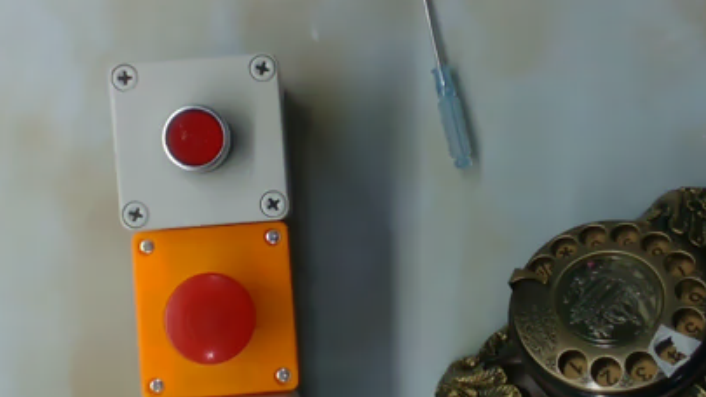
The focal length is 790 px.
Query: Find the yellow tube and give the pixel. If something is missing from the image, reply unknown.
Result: unknown
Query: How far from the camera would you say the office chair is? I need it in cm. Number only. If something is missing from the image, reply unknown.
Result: unknown
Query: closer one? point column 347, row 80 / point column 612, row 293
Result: point column 612, row 293
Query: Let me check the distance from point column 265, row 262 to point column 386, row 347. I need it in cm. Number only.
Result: 10.2
